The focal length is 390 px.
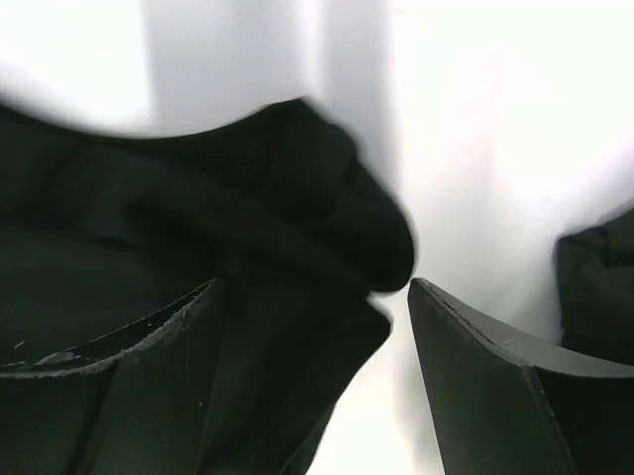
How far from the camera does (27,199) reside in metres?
0.14

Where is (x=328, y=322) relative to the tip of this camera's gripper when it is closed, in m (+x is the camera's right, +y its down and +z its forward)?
(0.004, 0.019, 0.023)

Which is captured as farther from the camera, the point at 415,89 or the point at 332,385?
the point at 332,385

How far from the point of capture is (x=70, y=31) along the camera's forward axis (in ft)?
0.42

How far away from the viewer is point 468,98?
14.9 cm

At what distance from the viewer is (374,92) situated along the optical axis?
0.14 metres

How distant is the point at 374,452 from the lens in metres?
0.22

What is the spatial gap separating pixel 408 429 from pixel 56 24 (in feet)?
0.79

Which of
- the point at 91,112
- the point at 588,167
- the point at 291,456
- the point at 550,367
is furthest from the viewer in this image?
the point at 291,456

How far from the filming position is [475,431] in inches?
3.38

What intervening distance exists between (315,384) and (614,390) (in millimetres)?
149

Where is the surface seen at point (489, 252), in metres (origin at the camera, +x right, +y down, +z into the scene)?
(0.077, 0.006, 0.176)

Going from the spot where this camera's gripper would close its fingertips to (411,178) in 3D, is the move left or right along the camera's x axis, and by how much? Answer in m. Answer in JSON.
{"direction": "right", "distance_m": 0.038}

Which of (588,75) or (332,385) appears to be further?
(332,385)

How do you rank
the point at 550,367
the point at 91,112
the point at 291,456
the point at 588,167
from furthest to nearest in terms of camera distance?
the point at 291,456
the point at 588,167
the point at 91,112
the point at 550,367

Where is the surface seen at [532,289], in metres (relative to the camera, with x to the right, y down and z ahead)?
(0.102, 0.024, 0.186)

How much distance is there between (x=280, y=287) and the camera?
16.2 centimetres

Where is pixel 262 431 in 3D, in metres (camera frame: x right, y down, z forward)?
(-0.029, 0.092, 0.185)

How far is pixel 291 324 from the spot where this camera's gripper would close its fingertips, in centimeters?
3.0

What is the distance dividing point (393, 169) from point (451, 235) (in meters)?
0.04

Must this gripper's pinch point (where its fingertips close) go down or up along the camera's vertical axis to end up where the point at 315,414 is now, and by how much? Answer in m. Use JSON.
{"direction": "down", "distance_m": 0.067}

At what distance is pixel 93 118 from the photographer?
13.8 cm

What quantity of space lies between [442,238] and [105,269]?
140 millimetres

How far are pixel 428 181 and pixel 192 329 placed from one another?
10.8cm

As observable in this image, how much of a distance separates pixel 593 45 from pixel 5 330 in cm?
25.3

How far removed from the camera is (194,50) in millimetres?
134

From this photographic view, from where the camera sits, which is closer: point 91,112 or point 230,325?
point 91,112
